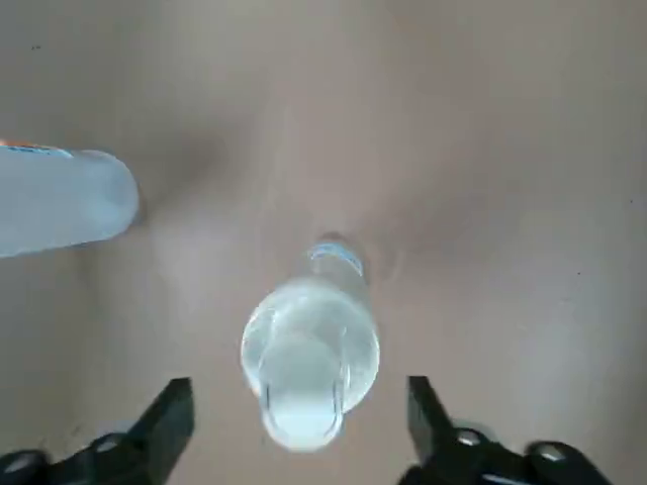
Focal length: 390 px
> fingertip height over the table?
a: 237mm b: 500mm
a
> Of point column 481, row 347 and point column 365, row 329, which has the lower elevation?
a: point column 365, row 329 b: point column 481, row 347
b
